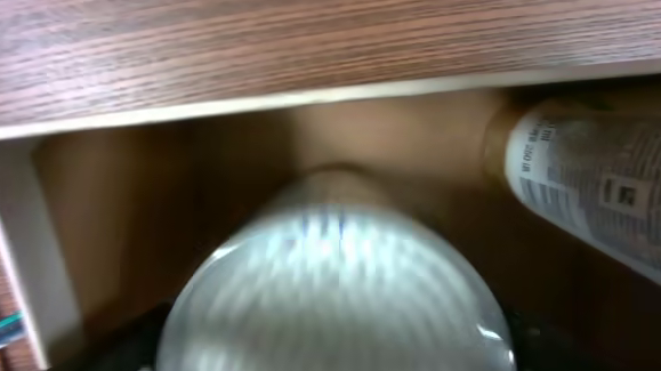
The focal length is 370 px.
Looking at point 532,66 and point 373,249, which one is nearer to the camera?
point 373,249

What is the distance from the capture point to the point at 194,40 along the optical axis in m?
0.159

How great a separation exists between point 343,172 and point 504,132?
69 millimetres

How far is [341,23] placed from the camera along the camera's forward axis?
158 mm

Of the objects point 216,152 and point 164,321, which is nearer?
point 164,321

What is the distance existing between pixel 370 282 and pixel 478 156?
121 millimetres

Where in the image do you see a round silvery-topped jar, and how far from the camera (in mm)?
(333,304), 70 mm

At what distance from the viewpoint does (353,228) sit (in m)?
0.073

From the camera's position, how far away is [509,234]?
0.179m

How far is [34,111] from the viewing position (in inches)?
6.45

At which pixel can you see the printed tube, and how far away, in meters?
(613, 195), 0.091 meters

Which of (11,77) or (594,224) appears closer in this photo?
(594,224)

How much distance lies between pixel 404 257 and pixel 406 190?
0.343ft

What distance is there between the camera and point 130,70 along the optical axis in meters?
0.161

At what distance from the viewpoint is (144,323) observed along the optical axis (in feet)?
0.265

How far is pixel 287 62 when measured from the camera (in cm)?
16.1

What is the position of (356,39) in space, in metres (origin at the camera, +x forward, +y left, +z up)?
(0.160, -0.011, 0.063)

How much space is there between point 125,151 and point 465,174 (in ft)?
0.454

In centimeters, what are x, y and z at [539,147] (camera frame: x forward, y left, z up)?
(12.1, -7.0, 1.3)
